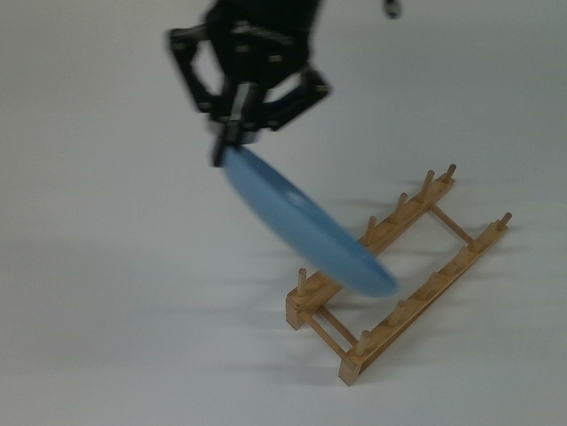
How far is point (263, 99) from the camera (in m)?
0.50
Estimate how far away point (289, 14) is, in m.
0.45
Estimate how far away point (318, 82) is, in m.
0.50
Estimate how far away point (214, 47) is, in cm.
47.6
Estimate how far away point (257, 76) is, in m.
0.49
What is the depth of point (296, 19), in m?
0.46
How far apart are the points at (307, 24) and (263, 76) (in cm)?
5.1
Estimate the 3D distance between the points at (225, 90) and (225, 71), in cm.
1.4
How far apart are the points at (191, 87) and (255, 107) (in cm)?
5.0
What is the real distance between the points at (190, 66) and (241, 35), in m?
0.04
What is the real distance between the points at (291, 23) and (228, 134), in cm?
10.9
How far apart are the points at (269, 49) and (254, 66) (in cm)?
1.6
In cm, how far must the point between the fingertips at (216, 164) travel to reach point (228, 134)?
2.8
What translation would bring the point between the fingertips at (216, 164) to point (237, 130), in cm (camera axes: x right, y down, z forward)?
2.0, -2.5, -2.0
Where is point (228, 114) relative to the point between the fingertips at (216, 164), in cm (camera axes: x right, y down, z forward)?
1.4, -3.5, -3.2
